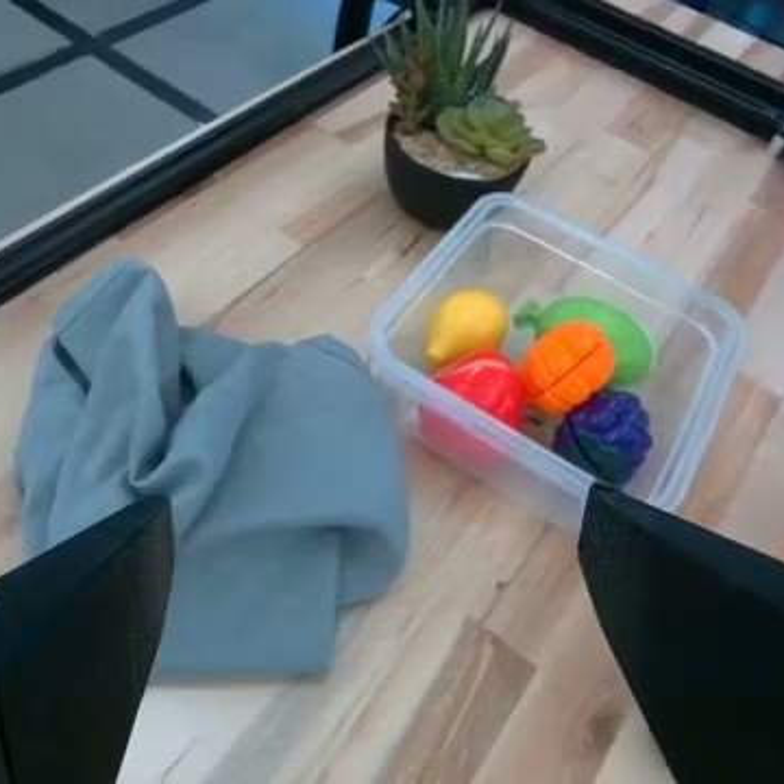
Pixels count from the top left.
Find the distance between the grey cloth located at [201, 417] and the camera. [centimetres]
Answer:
31.1 centimetres.
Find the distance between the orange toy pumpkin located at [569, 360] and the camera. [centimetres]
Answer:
37.2 centimetres.
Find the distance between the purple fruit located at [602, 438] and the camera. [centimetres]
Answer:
36.2 centimetres.
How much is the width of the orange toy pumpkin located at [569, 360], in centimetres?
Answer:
5.2 centimetres.
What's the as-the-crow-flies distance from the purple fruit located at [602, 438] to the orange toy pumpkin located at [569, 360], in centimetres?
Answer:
4.4 centimetres.
